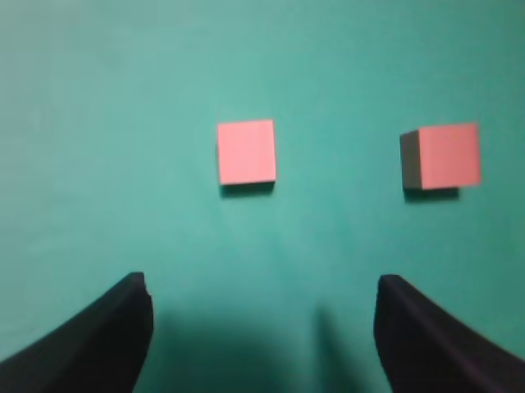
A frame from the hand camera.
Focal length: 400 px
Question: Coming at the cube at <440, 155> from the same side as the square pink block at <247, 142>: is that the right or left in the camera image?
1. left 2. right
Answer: 1

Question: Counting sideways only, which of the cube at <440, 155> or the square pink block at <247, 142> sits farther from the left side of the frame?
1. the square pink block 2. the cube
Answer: 2

